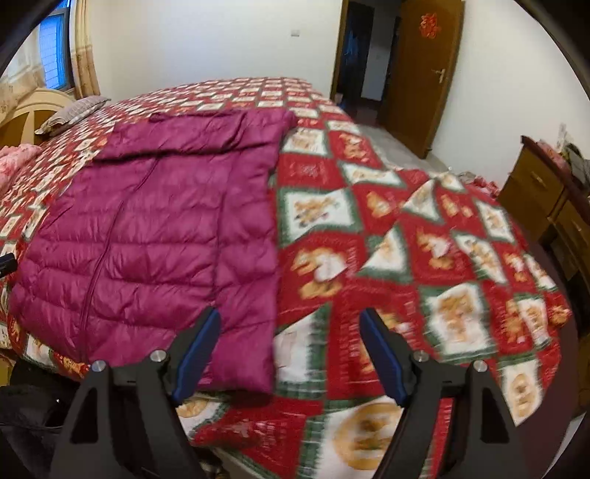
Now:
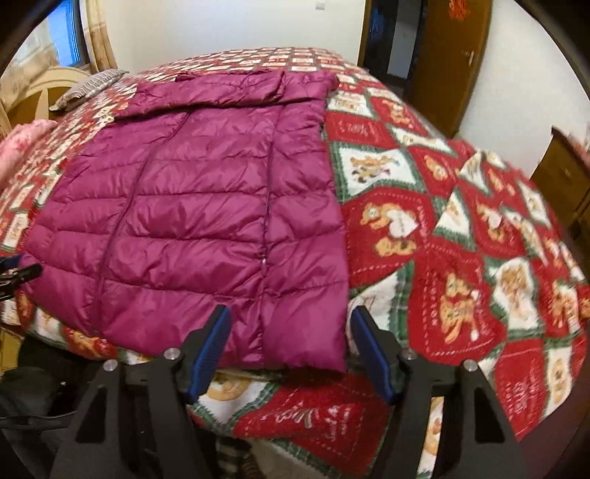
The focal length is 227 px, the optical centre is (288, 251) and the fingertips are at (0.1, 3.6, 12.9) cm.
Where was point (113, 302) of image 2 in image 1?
[95, 334]
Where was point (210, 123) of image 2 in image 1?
[174, 172]
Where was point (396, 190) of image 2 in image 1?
[329, 234]
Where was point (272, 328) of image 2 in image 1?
[217, 358]
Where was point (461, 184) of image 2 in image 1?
[402, 218]
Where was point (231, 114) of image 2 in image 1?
[193, 162]
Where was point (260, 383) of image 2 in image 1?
[214, 403]
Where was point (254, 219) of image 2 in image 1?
[205, 267]
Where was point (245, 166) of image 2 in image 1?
[199, 217]
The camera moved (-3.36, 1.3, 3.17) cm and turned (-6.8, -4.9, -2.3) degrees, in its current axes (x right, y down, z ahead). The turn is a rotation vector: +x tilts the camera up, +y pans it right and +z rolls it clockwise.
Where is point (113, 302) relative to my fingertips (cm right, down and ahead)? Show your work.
In image 1: (95, 334)
Lens distortion: too large to triangulate
Depth ≈ 14.4 cm
Right of the camera ≈ -14.7 cm
Down from the camera ≈ 4.3 cm
From the fingertips = (right, down, depth) − fingertips = (-14.7, 4.3, 14.4) − (0.1, 3.6, 12.9) = (-14.8, 0.7, 1.5) cm
Between the fingers? no
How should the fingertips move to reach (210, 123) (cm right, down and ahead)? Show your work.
In image 1: (174, 172)
Lens distortion: too large to triangulate
Depth ≈ 24.7 cm
Right of the camera ≈ -10.2 cm
Down from the camera ≈ -16.5 cm
From the fingertips = (right, down, depth) − fingertips = (-10.2, -16.5, 24.7) − (0.1, 3.6, 12.9) = (-10.3, -20.1, 11.8) cm
Between the fingers? no
